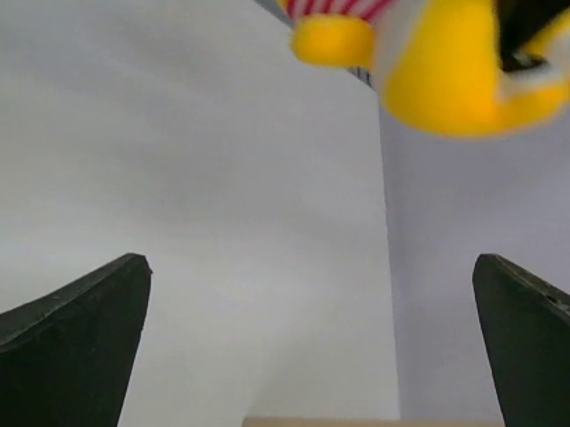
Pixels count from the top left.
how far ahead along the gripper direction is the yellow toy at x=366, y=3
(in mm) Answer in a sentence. Along the tool axis, the yellow toy at x=366, y=3 sits beyond the tool tip by 184 mm.
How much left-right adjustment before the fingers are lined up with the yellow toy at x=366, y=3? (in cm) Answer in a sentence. For the fingers to line up with the yellow toy at x=366, y=3, the hand should shift 2.7 cm right.
